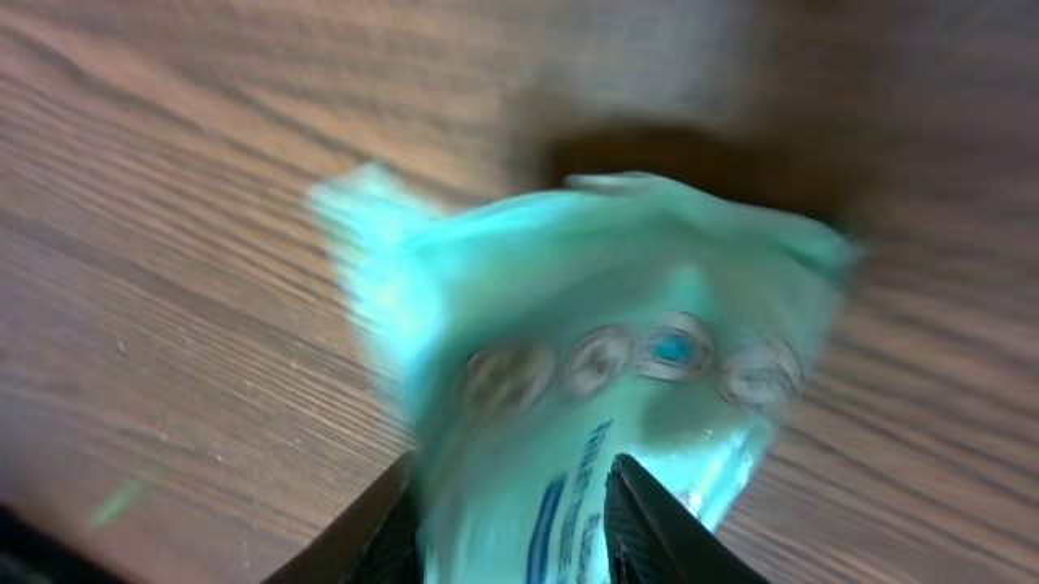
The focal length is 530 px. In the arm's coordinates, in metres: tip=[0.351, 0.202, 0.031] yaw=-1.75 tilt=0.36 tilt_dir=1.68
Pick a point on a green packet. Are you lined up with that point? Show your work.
Green packet: at (593, 317)
Where the gripper would land: (528, 450)
Offset right in the image ~ 0.007 m
Offset up in the image ~ 0.024 m
Image right, in the arm's axes = (cos(yaw), sin(yaw)) = (cos(-1.75), sin(-1.75)) = (-0.178, -0.984)
Image up, in the arm's axes = (-sin(yaw), cos(yaw)) = (0.984, -0.178)
Move = offset right * image right + offset up * image up = 0.007 * (-0.178, -0.984) + 0.024 * (0.984, -0.178) = (0.022, -0.011) m
Goal = tip + move = (0.351, 0.202) + (0.022, -0.011) = (0.373, 0.191) m
Length of the move = sqrt(0.022**2 + (-0.011)**2) = 0.025 m
Lined up (within 0.02 m)? 0.025 >= 0.02, so no
